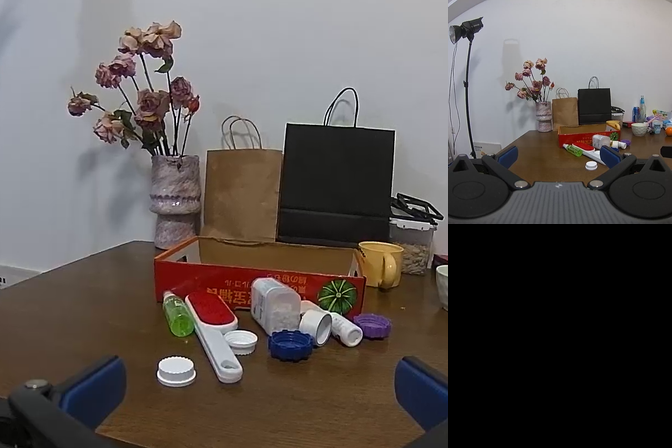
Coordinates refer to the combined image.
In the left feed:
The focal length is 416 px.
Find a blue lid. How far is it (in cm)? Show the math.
Pixel: (290, 344)
Edge pixels: (267, 346), (313, 346)
Size in the image = 313 - 267 = 46 px
Real size ≈ 5.5 cm
Distance = focal length * real size / size in the image = 416 * 5.5 / 46 = 49.7 cm
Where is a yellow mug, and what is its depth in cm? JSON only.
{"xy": [381, 264], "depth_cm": 78.9}
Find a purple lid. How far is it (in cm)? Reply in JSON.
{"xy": [372, 326], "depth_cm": 54.7}
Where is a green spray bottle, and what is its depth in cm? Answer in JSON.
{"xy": [178, 317], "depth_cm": 53.1}
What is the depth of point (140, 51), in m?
0.88
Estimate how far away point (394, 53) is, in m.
0.92
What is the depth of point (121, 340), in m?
0.51
